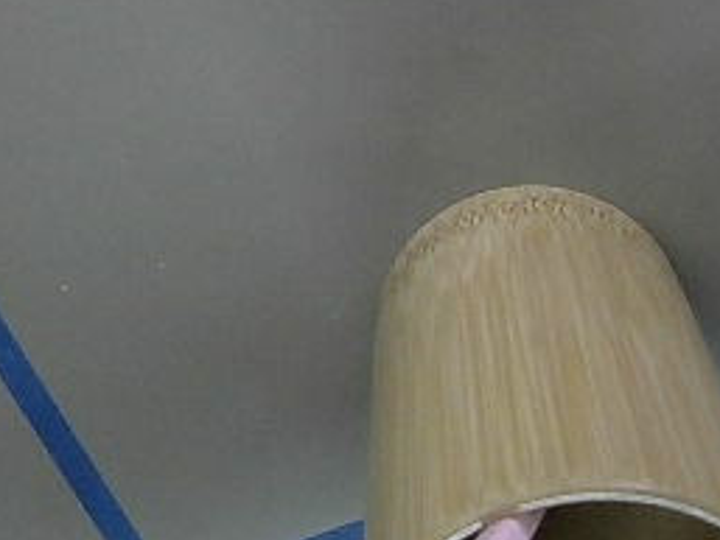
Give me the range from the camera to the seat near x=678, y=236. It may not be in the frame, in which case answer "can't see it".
can't see it
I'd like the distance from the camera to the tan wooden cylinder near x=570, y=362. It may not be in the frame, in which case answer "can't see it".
0.25 meters.
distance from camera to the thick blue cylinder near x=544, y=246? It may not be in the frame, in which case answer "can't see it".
can't see it
